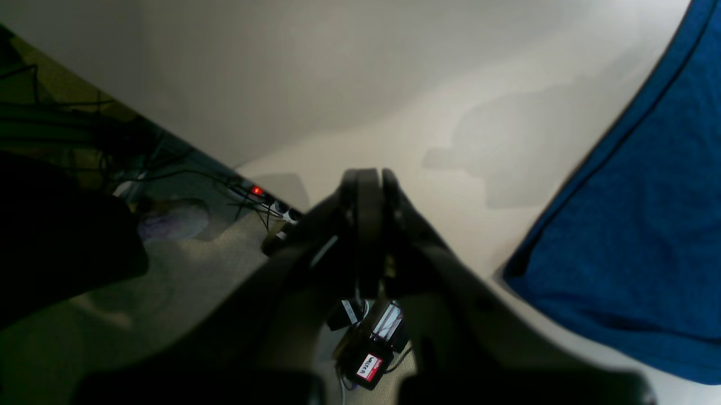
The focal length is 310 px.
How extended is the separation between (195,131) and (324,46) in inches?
3.23

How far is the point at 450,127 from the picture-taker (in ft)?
0.579

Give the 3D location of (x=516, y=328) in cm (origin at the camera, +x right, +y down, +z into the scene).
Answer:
(2.8, 2.3, 5.7)

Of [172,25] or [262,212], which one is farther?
[262,212]

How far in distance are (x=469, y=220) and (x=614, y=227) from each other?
3.96 inches

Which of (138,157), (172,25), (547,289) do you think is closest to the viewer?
(172,25)

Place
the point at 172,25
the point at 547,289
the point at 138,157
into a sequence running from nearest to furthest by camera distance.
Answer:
the point at 172,25, the point at 547,289, the point at 138,157

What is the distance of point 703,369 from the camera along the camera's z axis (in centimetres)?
22.0

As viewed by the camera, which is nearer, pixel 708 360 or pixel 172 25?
pixel 172 25

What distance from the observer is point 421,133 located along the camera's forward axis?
175 mm

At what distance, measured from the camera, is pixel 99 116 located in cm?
61.5

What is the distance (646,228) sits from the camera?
0.201 m

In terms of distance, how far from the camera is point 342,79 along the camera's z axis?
0.167 meters

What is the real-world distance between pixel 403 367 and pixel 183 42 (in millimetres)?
1008

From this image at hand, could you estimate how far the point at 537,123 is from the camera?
0.597 feet

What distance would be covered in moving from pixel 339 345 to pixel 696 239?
92.1 cm

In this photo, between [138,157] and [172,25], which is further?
[138,157]

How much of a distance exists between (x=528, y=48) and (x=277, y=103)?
14.7cm

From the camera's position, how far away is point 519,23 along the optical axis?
0.571 ft

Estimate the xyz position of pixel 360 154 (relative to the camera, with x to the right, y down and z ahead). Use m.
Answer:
(-0.003, -0.029, 0.172)

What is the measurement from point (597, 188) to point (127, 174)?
0.944 meters

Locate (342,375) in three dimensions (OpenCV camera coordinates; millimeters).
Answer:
(-74, 530, 951)

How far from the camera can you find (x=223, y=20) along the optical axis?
15.7 cm
